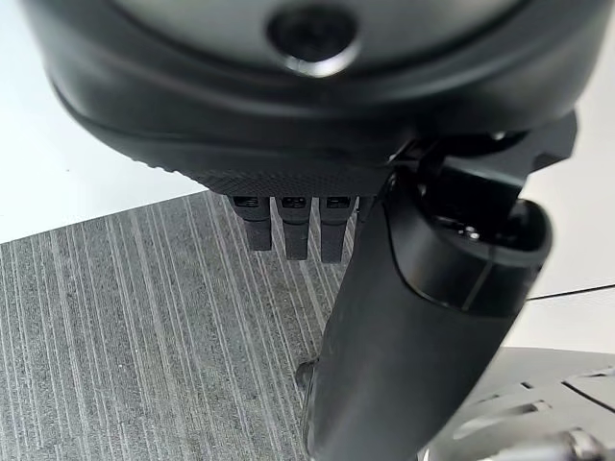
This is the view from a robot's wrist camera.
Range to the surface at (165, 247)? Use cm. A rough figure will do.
around 58cm
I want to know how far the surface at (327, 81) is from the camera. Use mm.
around 47mm
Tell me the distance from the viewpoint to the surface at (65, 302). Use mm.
around 544mm
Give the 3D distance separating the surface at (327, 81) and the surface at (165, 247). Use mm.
around 617mm
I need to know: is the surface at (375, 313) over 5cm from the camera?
yes
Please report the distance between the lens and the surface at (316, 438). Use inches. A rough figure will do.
around 4in
